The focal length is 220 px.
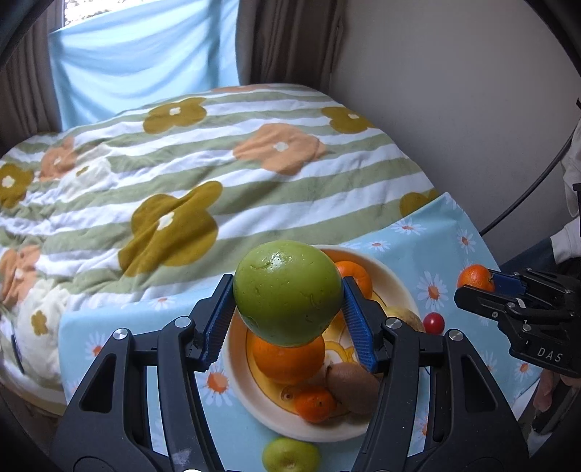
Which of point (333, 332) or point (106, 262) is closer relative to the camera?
point (333, 332)

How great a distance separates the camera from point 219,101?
2.603 feet

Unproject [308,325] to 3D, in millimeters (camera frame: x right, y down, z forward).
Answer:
(9, 46, 91)

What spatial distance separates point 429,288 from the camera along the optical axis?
0.257 meters

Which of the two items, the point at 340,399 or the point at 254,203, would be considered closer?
the point at 340,399

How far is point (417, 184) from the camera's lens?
0.626m

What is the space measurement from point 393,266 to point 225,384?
9.68 inches

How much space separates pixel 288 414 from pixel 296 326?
143 mm

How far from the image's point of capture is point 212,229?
469 mm

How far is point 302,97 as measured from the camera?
0.952 metres

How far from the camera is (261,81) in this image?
1.127 metres

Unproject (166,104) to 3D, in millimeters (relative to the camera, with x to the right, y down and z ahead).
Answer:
(-528, -505, 761)

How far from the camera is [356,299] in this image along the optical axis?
0.093 meters

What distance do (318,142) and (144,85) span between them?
1041mm

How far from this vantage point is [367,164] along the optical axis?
66.9 cm

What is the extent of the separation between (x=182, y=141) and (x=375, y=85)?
0.919 metres

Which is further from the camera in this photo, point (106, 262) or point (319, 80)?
point (319, 80)
